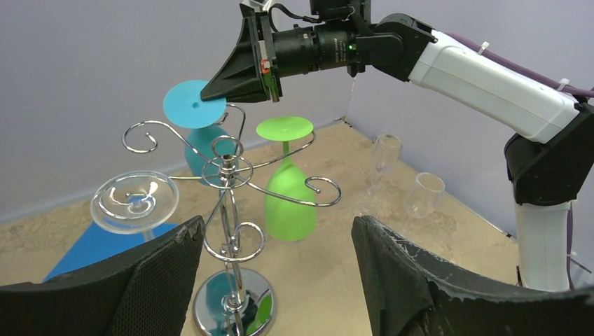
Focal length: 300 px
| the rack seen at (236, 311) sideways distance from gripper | Left 4.1 inches |
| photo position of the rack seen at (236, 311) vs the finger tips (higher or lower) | Lower |
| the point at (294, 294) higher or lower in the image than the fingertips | Lower |
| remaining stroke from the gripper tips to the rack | 3.4 inches |
